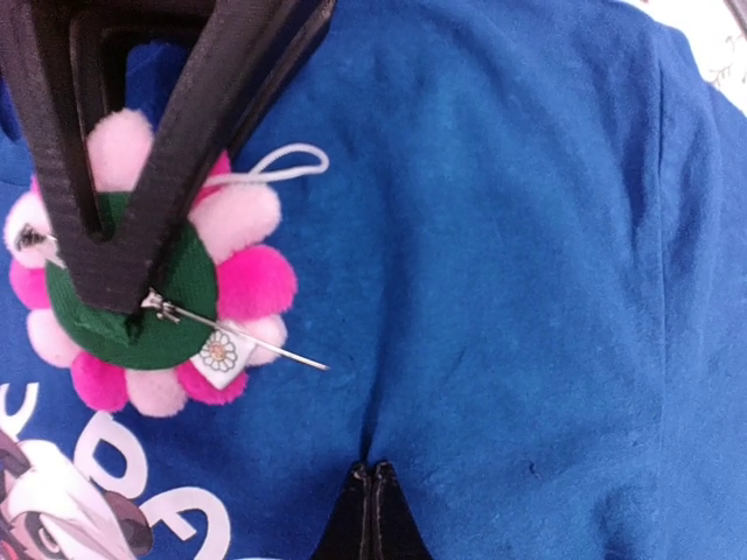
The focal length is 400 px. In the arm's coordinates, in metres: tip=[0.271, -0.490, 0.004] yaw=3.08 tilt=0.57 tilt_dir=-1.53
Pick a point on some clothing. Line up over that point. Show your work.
Clothing: at (515, 250)
Spot straight below the gripper: (370, 479)
Offset right in the image ≈ 0.036 m
Offset up in the image ≈ 0.058 m
Image right, in the arm's axes = (cos(yaw), sin(yaw)) = (cos(3.08), sin(3.08)) = (-0.998, 0.062)
Image up, in the arm's axes = (-sin(yaw), cos(yaw)) = (-0.062, -0.998)
Move = offset right * image right + offset up * image up = 0.036 * (-0.998, 0.062) + 0.058 * (-0.062, -0.998) = (-0.040, -0.056) m
New position = tip + move = (0.271, -0.490) + (-0.040, -0.056) = (0.231, -0.546) m
Distance to move = sqrt((-0.040)^2 + (-0.056)^2) = 0.069 m
Lined up before moving (within 0.02 m)? 0.069 >= 0.02, so no
